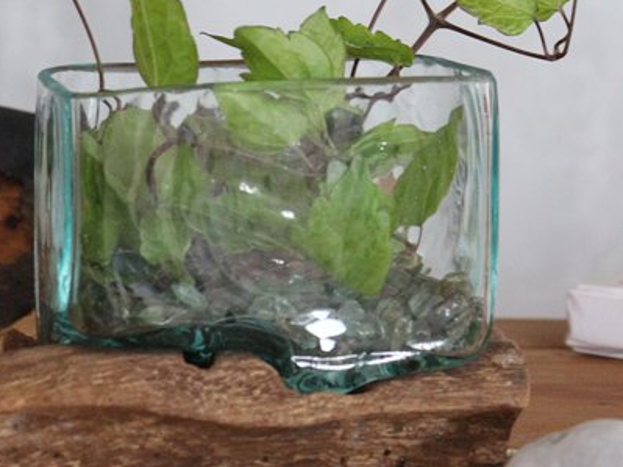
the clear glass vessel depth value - 68.2 cm
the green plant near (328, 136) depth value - 68.8 cm
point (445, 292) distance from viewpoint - 70.6 cm
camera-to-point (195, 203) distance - 67.8 cm
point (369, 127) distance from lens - 69.1 cm
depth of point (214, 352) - 69.4 cm
